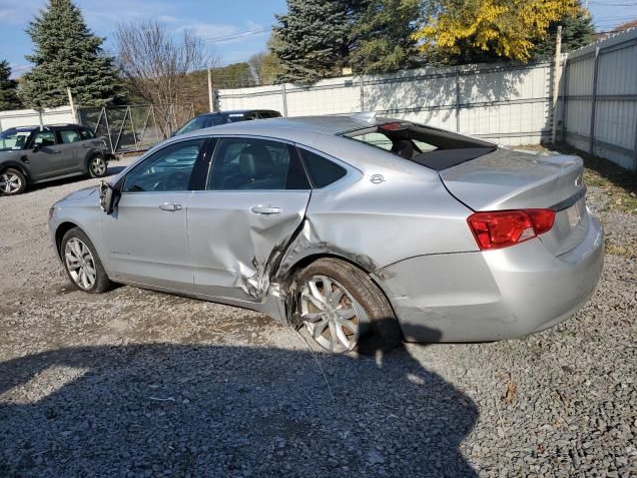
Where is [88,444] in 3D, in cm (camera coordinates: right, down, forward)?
(-119, 106, 282)

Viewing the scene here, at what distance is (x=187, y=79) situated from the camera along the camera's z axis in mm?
30584

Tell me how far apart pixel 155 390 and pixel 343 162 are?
1.82 meters

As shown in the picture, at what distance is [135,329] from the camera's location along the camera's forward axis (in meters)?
4.32

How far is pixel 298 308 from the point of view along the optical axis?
373cm

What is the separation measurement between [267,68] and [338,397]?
4313cm

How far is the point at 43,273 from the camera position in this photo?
612 cm

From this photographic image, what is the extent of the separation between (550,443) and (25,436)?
270 centimetres

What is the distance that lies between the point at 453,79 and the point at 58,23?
23877mm

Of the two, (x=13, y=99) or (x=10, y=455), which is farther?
(x=13, y=99)

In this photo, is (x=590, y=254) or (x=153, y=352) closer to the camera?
(x=590, y=254)

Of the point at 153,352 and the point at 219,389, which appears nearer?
the point at 219,389

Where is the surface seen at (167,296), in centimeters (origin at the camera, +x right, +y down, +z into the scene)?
(-139, 53, 501)

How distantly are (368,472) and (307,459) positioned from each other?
0.99 feet

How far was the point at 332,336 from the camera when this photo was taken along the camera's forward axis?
3.57 m

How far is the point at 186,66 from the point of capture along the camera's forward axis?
30.1 metres

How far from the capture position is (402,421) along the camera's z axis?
2830mm

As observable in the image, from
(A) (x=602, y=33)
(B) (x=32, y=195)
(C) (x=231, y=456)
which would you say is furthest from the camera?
(A) (x=602, y=33)

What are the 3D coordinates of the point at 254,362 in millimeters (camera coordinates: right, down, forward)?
(-421, 815, 3599)

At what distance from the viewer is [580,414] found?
2.76 meters

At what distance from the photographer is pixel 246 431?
2839mm

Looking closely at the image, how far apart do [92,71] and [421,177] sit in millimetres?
31313

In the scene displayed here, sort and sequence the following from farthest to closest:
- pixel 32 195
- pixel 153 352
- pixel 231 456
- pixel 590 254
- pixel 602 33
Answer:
pixel 602 33 > pixel 32 195 > pixel 153 352 > pixel 590 254 > pixel 231 456
